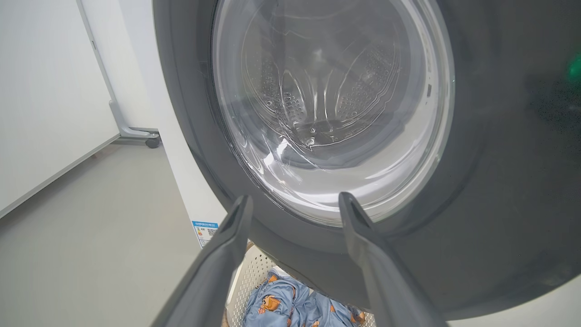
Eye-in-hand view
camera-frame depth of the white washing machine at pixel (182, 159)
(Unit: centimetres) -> Roughly 45.8 centimetres.
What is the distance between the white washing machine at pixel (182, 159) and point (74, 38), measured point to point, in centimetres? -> They're about 88.0 centimetres apart.
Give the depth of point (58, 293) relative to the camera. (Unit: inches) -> 20.7 inches or so.
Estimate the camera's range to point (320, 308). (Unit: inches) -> It's about 18.2 inches away.
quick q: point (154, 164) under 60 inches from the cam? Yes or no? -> yes
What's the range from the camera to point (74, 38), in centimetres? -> 81.8 centimetres or so.
